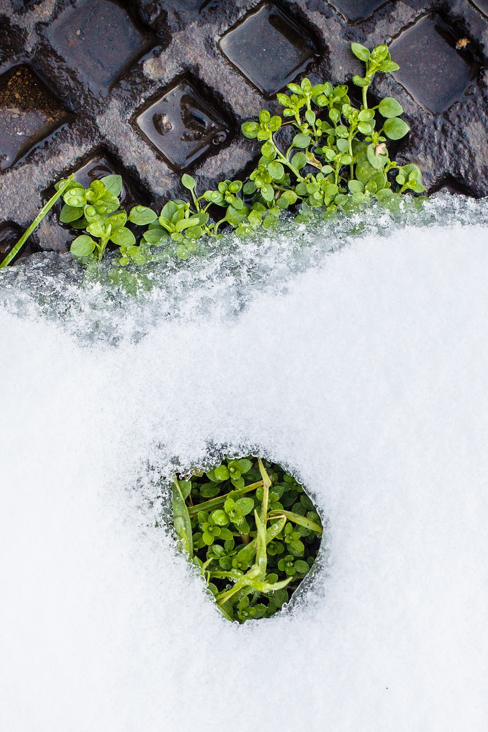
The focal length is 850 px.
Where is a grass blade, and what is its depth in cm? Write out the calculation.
Location: (182, 519)
Opposite edges: (174, 478), (190, 556)
Size in the image = √((190 - 174)² + (556 - 478)²) = 80 px
Physical size ≈ 3.1 cm
Depth = focal length · physical size / size in the image = 850 · 3.1 / 80 = 32.9 cm
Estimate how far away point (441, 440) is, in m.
0.330
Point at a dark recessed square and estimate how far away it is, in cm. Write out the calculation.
Location: (432, 64)
Opposite edges: (412, 26), (451, 104)
Size in the image = √((451 - 412)² + (104 - 26)²) = 87 px
Physical size ≈ 3.7 cm
Depth = focal length · physical size / size in the image = 850 · 3.7 / 87 = 36.1 cm
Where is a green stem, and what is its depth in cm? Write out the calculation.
Location: (222, 498)
Opposite edges: (188, 512), (261, 482)
Size in the image = √((261 - 188)² + (512 - 482)²) = 79 px
Physical size ≈ 3.1 cm
Depth = focal length · physical size / size in the image = 850 · 3.1 / 79 = 33.4 cm
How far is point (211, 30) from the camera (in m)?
0.351
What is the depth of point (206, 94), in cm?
35.4
